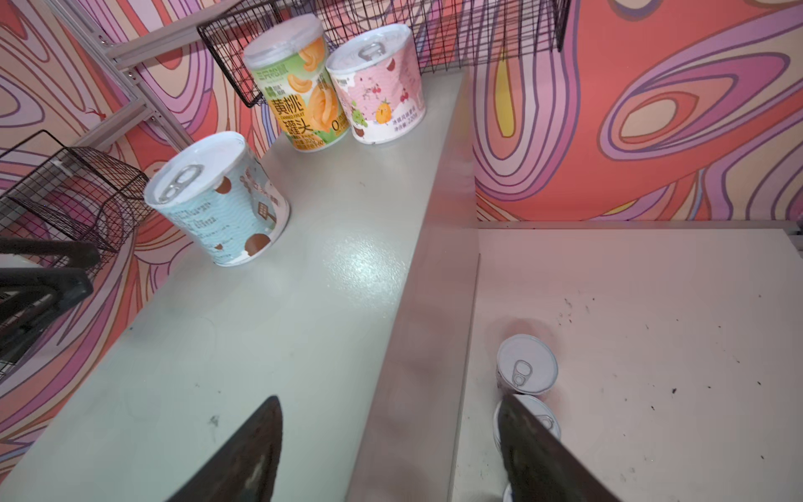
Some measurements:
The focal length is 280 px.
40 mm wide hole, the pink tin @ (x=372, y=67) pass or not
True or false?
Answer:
false
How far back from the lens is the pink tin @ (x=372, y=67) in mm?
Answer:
214
